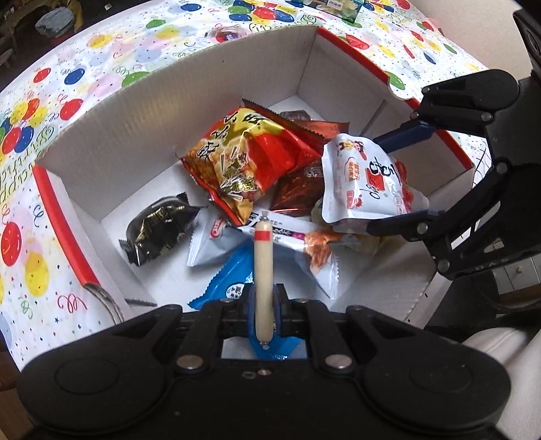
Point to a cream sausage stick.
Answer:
[263, 271]

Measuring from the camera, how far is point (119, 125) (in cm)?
14.7

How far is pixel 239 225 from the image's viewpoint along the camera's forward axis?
175mm

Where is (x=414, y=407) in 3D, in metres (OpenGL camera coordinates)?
(0.033, -0.039, -0.038)

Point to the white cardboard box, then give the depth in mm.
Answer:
(189,98), 180 mm

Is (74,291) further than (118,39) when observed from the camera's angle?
No

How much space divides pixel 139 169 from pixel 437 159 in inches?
10.91

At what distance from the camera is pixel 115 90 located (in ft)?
0.831

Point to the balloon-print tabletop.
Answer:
[68, 85]

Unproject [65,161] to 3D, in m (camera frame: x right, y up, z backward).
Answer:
(-0.136, 0.046, -0.127)

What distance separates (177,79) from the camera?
154mm

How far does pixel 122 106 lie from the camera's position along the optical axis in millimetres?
136

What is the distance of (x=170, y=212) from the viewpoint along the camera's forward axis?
0.181 metres

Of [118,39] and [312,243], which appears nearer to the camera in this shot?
[312,243]

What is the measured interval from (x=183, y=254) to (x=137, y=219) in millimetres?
51

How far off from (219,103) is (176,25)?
292mm

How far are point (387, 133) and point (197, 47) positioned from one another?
0.310 m

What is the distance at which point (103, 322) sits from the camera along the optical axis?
0.578 ft

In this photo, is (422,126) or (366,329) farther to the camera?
(422,126)

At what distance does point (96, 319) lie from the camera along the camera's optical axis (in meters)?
0.176
